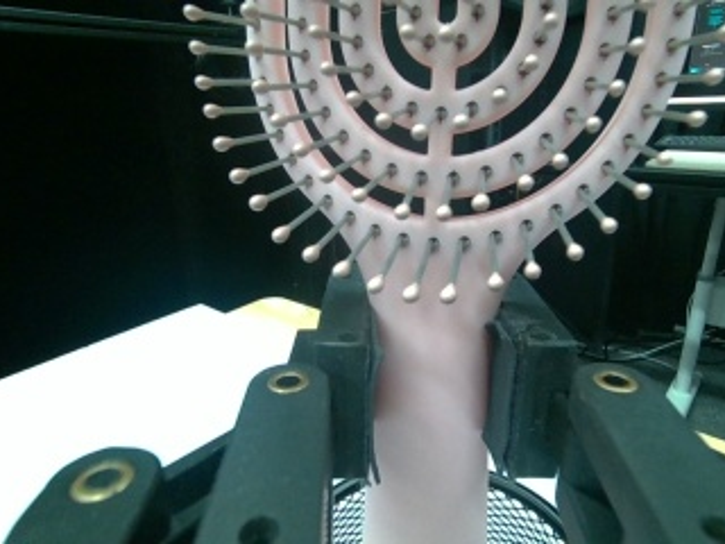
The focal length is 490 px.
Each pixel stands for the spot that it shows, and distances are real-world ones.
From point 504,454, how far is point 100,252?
1.076 m

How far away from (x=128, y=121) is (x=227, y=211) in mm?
308

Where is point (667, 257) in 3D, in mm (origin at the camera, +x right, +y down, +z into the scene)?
(866, -42, 1362)

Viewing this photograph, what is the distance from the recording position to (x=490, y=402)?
3.40 inches

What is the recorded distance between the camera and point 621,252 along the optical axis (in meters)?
1.431

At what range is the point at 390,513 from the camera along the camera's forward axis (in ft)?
0.304

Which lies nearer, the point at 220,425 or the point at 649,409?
the point at 649,409

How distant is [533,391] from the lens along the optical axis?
0.075m

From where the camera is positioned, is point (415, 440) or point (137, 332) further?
point (137, 332)

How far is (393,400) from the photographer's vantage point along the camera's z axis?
0.292 ft

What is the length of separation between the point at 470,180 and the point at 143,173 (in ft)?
3.566

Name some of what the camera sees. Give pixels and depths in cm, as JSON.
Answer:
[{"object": "pink hairbrush", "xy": [445, 137], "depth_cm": 8.0}]

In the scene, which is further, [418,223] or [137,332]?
[137,332]

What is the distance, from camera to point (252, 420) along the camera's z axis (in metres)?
0.061

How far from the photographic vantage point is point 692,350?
133.6 centimetres

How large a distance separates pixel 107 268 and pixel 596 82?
1.100 m

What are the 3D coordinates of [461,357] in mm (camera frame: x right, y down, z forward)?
(17, 15, 85)

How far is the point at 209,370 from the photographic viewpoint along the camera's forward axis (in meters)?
0.426
